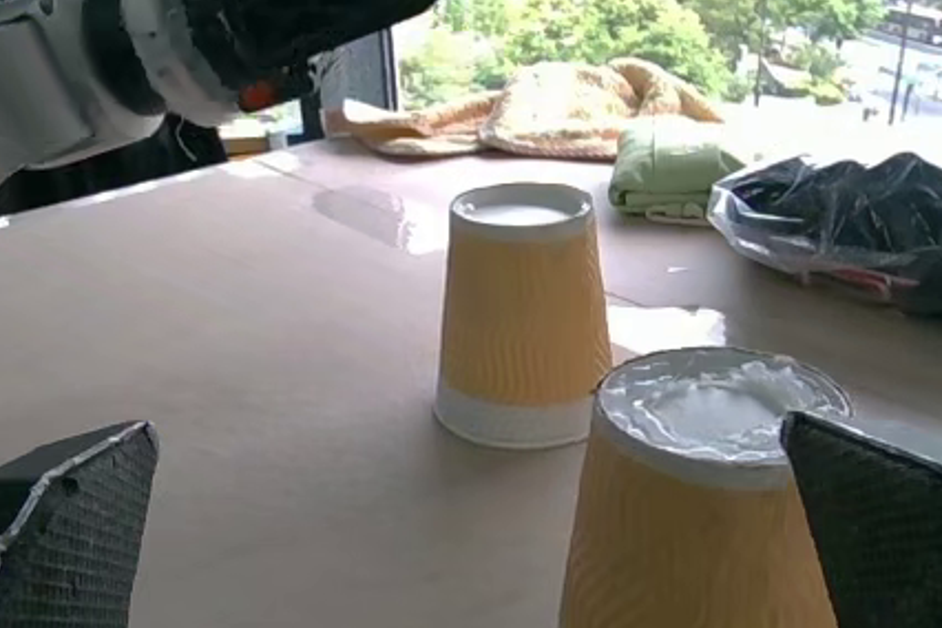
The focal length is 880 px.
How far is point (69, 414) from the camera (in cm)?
37.9
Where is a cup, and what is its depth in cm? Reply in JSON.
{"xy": [522, 306], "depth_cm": 31.6}
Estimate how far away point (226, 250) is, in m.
0.565
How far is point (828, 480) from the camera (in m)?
0.092
